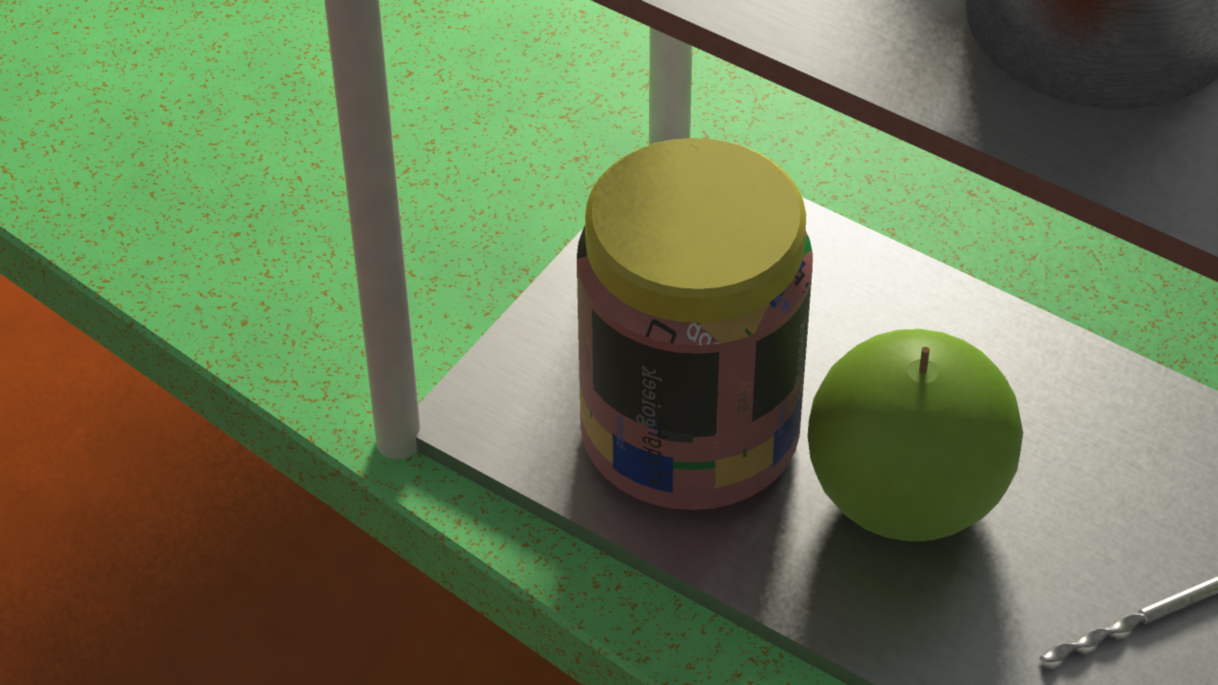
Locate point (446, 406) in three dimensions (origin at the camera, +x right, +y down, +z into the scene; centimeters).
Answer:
(-5.5, 2.2, 89.6)

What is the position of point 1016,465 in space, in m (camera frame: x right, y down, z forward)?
(0.130, 0.039, 0.837)

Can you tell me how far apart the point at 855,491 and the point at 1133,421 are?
121 mm

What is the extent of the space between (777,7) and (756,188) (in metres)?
0.147

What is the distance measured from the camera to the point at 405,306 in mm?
840

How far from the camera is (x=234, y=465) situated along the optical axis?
5.455ft

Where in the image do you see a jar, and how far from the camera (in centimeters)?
[693, 322], 79.6 centimeters

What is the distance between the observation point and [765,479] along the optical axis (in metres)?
0.861

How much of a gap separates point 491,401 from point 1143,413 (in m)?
0.221

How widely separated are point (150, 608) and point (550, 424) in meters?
0.758

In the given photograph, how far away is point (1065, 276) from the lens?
3.097 ft

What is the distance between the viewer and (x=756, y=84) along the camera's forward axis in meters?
1.010

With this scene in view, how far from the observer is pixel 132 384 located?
5.601ft

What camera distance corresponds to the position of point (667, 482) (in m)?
0.850

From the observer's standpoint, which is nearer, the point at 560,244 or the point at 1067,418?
the point at 1067,418

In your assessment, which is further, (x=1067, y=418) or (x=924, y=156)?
(x=924, y=156)

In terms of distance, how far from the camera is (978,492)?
2.697 feet

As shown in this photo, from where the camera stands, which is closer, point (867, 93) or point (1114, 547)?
point (867, 93)
